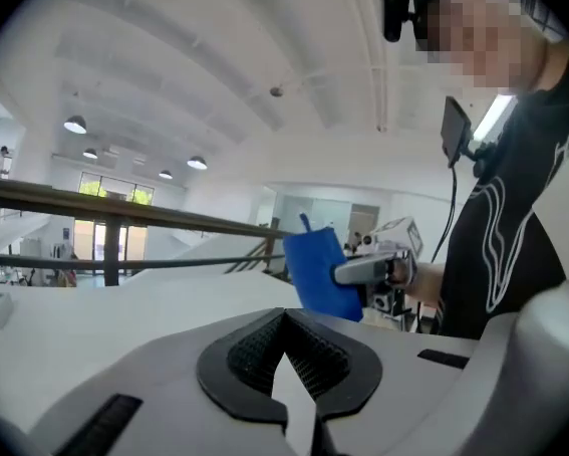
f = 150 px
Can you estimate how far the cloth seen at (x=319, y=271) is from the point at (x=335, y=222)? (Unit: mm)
My estimate is 5114 millimetres.
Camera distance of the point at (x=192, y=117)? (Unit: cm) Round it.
329 centimetres.
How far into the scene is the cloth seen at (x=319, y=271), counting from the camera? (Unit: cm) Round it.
Approximately 17 centimetres.
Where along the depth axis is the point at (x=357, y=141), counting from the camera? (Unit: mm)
3004 millimetres.
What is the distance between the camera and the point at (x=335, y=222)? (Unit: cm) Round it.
About 499 centimetres.
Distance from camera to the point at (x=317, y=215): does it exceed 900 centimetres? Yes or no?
no
